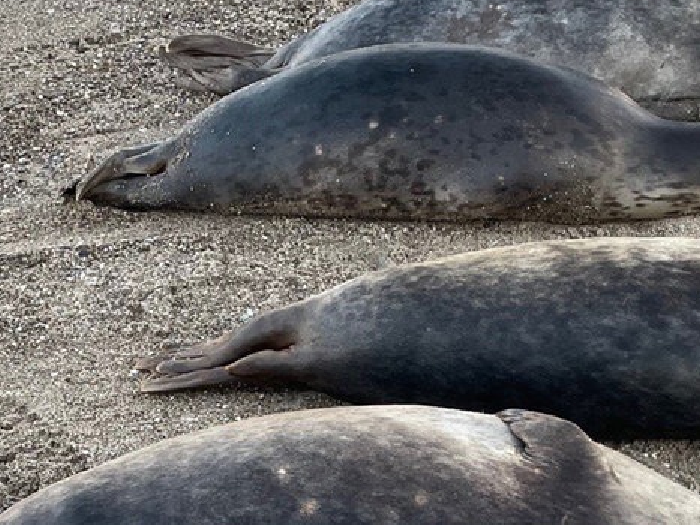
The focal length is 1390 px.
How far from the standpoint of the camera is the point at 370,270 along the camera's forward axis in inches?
183

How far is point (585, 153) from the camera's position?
479 cm

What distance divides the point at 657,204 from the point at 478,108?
0.71m

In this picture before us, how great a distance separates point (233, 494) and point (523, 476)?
0.68m

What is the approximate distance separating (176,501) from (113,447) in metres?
0.67

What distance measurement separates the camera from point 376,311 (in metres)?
3.96

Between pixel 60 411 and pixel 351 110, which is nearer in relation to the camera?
pixel 60 411

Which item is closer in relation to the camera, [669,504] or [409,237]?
[669,504]

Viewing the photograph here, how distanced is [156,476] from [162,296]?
128 centimetres

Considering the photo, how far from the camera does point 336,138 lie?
4.96 m

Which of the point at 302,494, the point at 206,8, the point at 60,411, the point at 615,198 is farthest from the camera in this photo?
the point at 206,8

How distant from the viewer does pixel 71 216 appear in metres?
5.10

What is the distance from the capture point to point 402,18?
18.5 ft

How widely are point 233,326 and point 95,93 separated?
6.56ft

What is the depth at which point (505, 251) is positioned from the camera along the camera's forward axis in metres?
4.14

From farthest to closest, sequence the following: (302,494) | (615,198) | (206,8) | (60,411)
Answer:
(206,8) → (615,198) → (60,411) → (302,494)

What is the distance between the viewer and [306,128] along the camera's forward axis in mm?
4999

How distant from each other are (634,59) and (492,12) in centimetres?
60

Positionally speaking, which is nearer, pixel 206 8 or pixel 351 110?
pixel 351 110

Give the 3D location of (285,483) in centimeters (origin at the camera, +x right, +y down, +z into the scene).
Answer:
(-15, 51, 323)

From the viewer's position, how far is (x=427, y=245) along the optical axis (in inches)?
188

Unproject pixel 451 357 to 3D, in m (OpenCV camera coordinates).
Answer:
(0.28, 0.26, 3.79)

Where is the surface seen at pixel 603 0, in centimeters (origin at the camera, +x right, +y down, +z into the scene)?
(101, -104, 547)
